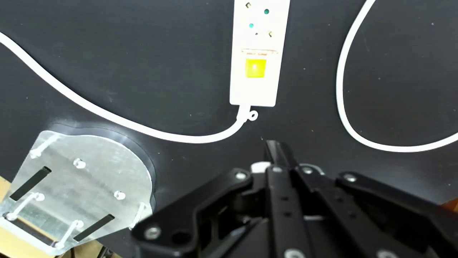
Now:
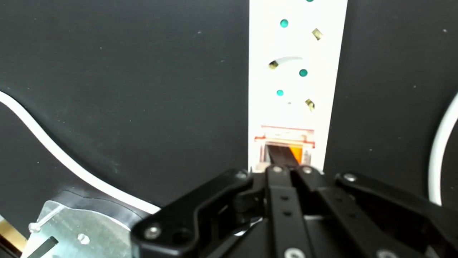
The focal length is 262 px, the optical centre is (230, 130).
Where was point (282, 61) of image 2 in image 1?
[253, 3]
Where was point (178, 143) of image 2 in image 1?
[169, 71]
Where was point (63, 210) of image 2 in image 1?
[59, 138]
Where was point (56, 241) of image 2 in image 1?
[49, 170]
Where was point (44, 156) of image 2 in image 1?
[35, 91]
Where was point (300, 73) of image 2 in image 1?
[264, 12]
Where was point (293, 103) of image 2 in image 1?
[259, 34]
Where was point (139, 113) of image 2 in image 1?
[136, 46]
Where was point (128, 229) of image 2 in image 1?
[124, 147]
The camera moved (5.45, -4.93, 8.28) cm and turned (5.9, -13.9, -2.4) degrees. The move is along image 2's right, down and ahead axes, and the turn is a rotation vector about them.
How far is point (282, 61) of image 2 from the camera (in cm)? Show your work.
In image 1: (253, 3)
Lens distortion: small
With the camera's turn undone = (253, 3) rotated by (-5.9, 13.9, 2.4) degrees = (322, 32)
Disparity in x = 322 − 282 = 40 px
Pixels from centre = 322 − 230 = 92 px
Depth = (focal length × move right − pixels from centre × move ahead) / disparity = (262 × 5.45 − 92 × 8.28) / 40 = (1427.9 − 761.76) / 40 = 666.14 / 40 = 16.7 cm
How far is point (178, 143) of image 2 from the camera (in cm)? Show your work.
In image 1: (169, 71)
Lens distortion: small
With the camera's turn undone = (169, 71) rotated by (-5.9, 13.9, 2.4) degrees = (236, 99)
Disparity in x = 236 − 178 = 58 px
Pixels from centre = 236 − 230 = 6 px
Depth = (focal length × move right − pixels from centre × move ahead) / disparity = (262 × 5.45 − 6 × 8.28) / 58 = (1427.9 − 49.68) / 58 = 1378.22 / 58 = 23.8 cm
